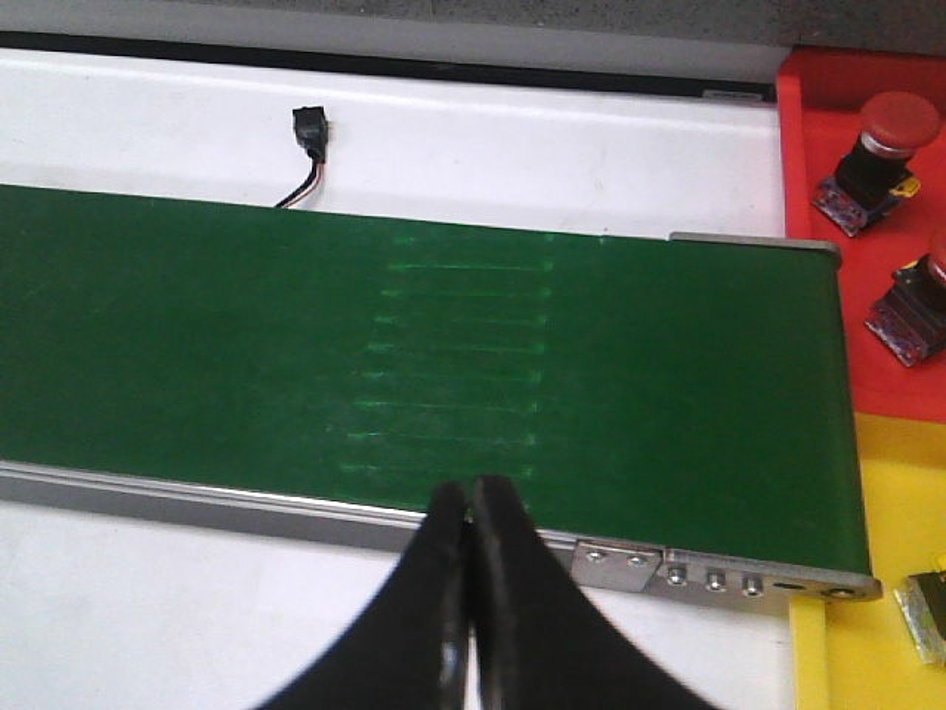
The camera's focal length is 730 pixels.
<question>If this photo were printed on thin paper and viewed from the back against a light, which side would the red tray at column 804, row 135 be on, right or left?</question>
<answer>left</answer>
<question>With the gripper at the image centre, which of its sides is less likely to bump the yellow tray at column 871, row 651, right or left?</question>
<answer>left</answer>
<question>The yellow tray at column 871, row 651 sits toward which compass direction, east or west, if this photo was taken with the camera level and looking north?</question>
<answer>east</answer>
